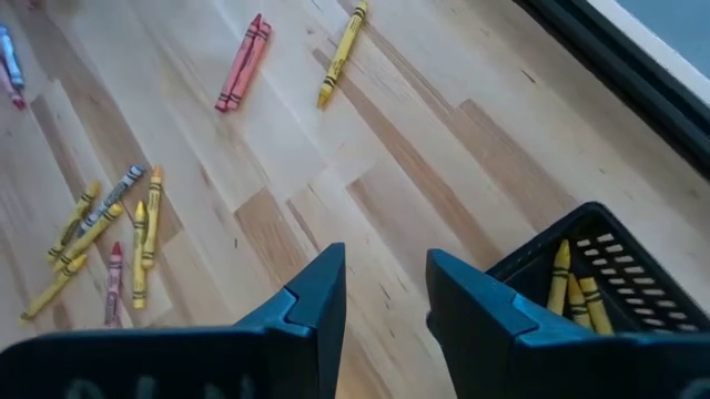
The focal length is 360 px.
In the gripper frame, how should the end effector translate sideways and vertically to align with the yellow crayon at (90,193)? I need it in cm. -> Shift 26.8cm to the left and 5.8cm down.
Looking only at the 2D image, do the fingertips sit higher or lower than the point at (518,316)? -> The fingertips are higher in the 2D image.
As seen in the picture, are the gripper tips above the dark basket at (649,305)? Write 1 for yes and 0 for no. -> 1.
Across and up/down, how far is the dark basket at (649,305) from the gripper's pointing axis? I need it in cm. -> It's 14.9cm to the right and 6.9cm down in the gripper's frame.
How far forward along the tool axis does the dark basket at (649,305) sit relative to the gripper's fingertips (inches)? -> About 2.7in, forward only.
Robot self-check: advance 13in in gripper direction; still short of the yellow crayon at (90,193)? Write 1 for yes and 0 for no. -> 0
